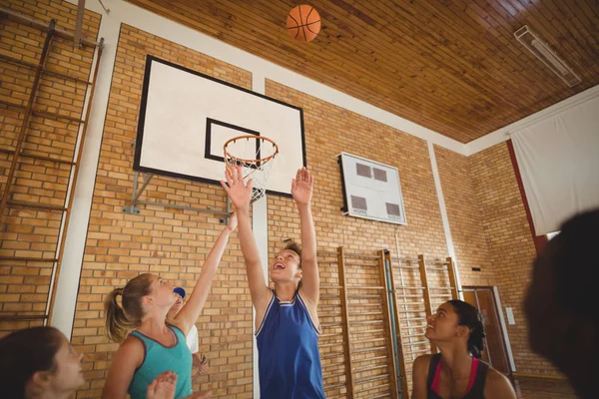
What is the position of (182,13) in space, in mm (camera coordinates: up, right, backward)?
(2595, -1635, -4711)

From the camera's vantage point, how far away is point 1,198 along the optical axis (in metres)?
3.16

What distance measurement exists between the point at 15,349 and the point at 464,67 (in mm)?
6934

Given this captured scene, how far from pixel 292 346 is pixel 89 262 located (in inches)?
110

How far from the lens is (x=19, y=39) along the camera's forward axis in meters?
3.66

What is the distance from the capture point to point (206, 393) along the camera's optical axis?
1.30 metres

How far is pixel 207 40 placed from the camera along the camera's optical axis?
16.6 feet

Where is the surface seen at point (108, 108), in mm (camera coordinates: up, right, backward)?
(1071, -2241, -3963)

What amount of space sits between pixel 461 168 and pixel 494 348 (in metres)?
4.13

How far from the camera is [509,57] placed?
5.94 m

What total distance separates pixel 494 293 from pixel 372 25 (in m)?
6.25

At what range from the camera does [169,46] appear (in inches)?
183

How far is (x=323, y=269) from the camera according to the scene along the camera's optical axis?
5.06 meters

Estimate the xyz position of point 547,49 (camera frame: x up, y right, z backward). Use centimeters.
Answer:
(253, 417, -569)

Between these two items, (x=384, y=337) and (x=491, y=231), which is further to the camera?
(x=491, y=231)

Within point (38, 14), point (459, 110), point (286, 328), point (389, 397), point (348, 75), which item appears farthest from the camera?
point (459, 110)

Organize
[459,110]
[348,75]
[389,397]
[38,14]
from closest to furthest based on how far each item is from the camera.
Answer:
[38,14] < [389,397] < [348,75] < [459,110]

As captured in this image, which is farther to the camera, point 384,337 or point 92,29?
point 384,337

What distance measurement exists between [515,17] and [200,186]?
17.5 feet

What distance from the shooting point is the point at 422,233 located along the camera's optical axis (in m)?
6.72

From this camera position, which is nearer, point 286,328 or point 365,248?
point 286,328

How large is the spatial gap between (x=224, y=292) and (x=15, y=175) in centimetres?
242

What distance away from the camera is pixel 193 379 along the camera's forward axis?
11.2 feet
